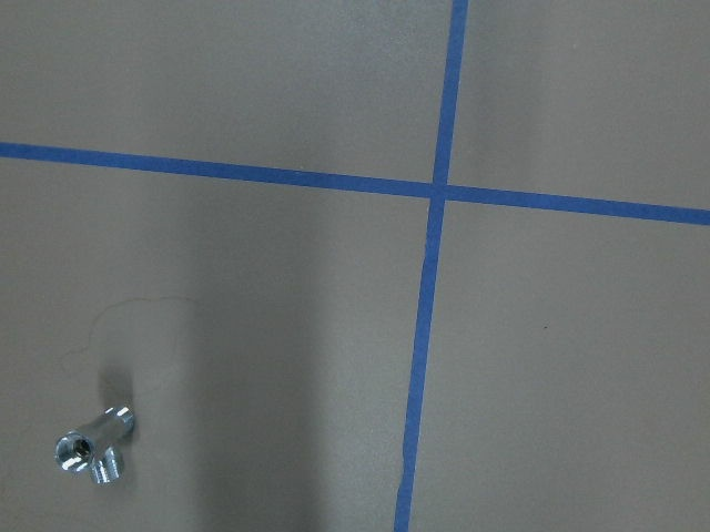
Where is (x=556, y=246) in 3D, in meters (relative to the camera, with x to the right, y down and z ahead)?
(0.136, -0.012, 0.346)

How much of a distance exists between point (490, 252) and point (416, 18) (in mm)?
164

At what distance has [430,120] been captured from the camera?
0.344 m

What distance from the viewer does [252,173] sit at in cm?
34.9

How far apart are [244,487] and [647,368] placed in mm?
290

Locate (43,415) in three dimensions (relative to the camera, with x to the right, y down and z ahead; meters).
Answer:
(-0.220, 0.107, 0.360)

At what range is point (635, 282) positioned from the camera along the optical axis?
34.6cm

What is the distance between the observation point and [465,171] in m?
0.345

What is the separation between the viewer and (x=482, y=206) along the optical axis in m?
0.346

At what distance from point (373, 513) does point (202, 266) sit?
0.210m

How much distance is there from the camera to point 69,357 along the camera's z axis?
0.358 m

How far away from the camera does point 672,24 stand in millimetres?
337

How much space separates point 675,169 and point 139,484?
1.405ft

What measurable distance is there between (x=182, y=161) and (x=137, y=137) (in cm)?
3.5

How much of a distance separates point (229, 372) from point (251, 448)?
55mm

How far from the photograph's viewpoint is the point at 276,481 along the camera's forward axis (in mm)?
359

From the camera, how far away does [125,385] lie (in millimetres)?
358

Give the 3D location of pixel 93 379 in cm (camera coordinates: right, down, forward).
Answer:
(-18.3, 8.1, 35.8)
